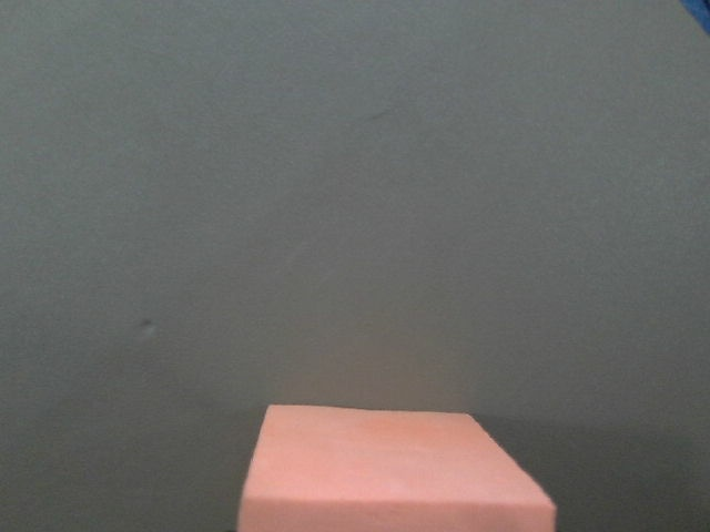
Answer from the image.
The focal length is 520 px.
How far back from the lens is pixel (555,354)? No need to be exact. ~16 centimetres
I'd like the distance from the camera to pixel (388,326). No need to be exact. ~16 centimetres
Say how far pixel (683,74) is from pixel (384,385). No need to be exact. ~14 centimetres
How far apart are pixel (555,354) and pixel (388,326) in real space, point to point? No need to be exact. ~5 centimetres
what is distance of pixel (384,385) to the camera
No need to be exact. ~16 centimetres
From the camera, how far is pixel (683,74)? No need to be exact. ~16 centimetres
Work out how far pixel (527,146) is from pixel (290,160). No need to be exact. ~7 centimetres
